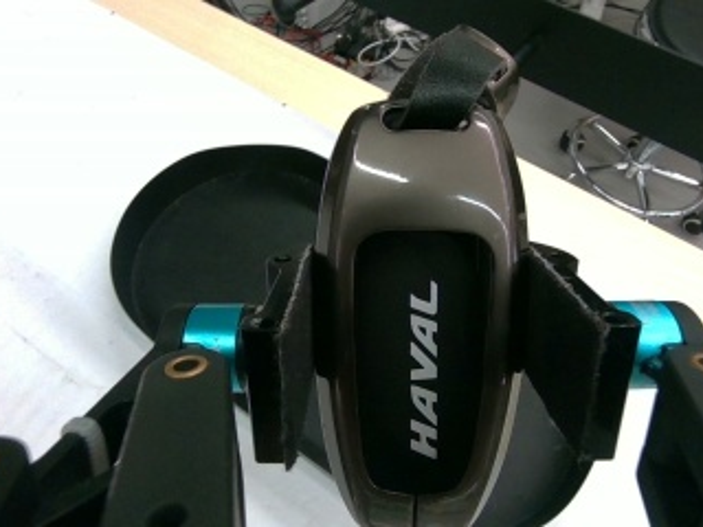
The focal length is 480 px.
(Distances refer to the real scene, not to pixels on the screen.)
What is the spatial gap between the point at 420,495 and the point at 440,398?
0.020 metres

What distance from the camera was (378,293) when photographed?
0.078 m

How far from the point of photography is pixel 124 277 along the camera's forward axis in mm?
288

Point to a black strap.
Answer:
[444,75]

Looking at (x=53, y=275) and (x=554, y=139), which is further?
(x=554, y=139)

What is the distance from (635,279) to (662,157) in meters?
1.135

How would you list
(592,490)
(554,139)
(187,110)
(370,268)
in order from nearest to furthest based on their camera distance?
(370,268) → (592,490) → (187,110) → (554,139)

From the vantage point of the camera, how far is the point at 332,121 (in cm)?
38.7

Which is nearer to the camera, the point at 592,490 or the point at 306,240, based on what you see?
the point at 592,490

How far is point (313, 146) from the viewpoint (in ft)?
1.185

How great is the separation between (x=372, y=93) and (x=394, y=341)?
0.364m

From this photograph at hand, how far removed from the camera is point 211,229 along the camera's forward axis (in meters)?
0.323

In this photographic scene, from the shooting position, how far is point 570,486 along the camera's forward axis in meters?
0.238

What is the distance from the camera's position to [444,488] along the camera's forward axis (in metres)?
0.086

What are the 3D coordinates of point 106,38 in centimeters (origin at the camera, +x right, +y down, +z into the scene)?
(-20.9, -19.3, 41.1)

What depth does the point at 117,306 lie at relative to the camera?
293mm

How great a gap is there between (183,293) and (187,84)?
0.594 feet

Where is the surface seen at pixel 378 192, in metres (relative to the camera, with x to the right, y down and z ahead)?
(0.004, -0.011, 0.076)
